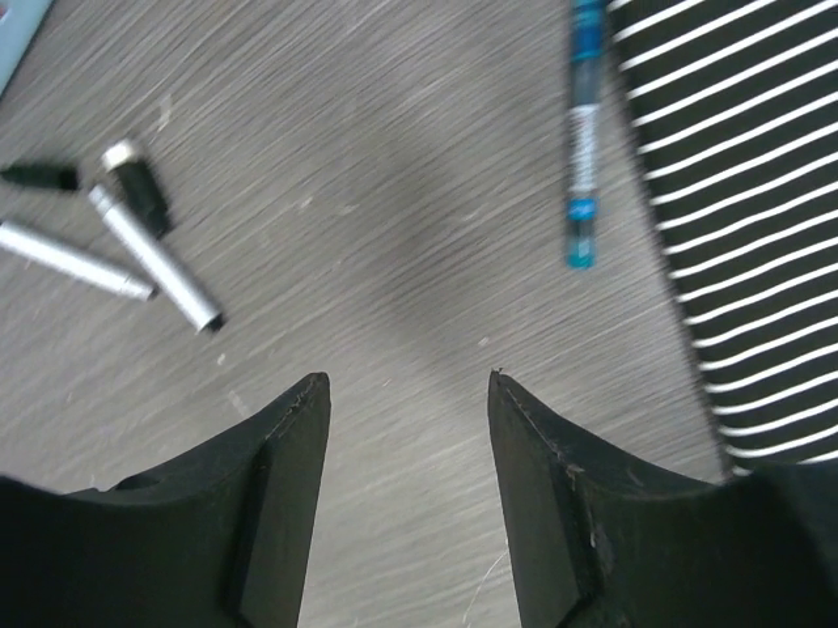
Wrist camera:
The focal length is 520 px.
Operator: sideways move needed to align with the translucent blue pen?
Robot: 6.5cm right
Operator: Is the translucent blue pen still farther away than 5.3cm along the line the tool tip is pointing?
Robot: yes
